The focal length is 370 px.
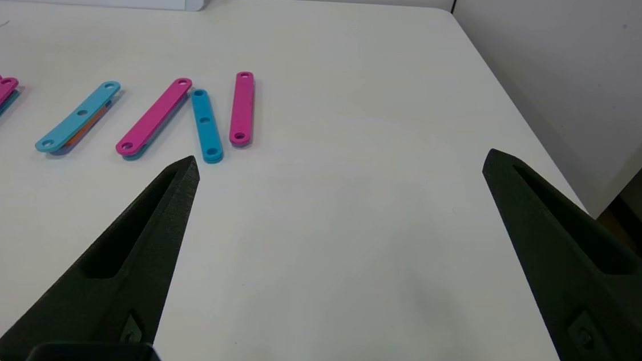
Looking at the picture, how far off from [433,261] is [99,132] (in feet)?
1.062

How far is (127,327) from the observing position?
7.7 centimetres

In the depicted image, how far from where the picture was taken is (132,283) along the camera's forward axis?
7.8cm

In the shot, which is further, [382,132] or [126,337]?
[382,132]

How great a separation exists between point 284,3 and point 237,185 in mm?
441

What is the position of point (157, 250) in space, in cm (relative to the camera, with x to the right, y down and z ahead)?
(-4.1, 1.7, 9.1)

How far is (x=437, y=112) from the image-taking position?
1.341ft

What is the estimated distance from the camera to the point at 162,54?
0.470 m

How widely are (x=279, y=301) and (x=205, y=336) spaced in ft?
0.161

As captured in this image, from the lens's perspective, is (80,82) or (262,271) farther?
(80,82)

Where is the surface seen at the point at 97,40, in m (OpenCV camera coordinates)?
(-0.301, -0.189, 0.491)

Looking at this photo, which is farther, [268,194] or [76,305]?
[268,194]

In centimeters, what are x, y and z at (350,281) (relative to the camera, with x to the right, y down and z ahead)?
(2.0, 6.8, 25.2)

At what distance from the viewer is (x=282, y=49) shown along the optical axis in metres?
0.498

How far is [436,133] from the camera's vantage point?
0.380m

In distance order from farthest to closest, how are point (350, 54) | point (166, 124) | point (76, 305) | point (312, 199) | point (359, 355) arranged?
point (350, 54)
point (166, 124)
point (312, 199)
point (359, 355)
point (76, 305)

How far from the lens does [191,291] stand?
24.1 centimetres

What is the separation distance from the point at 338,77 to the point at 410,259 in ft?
0.862

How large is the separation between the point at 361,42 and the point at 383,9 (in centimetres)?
14.8

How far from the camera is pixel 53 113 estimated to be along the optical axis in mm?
368

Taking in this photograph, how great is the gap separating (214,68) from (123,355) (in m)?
0.438

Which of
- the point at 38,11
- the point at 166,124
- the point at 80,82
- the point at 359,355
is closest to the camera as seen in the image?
the point at 359,355

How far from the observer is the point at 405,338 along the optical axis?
0.739ft
